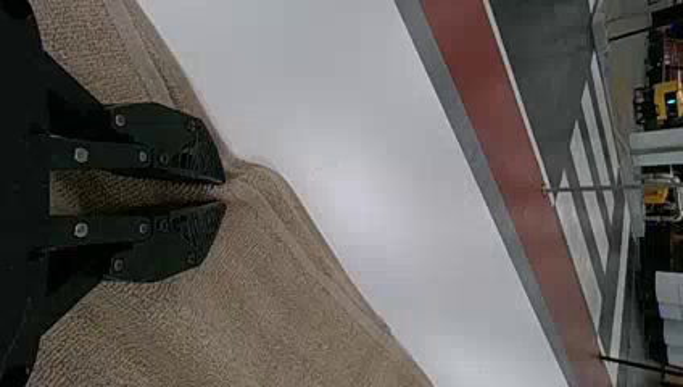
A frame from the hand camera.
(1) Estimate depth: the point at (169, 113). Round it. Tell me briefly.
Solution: It's about 15 centimeters away.
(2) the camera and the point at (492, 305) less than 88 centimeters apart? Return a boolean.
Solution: True
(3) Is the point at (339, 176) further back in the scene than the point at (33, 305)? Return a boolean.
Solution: True
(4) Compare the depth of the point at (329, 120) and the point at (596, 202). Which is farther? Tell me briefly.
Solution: The point at (596, 202) is the farther one.
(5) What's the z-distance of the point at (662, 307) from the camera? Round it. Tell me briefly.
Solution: Looks like 664 centimeters.
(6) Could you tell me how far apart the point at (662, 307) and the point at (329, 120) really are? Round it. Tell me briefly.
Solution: About 915 centimeters apart.
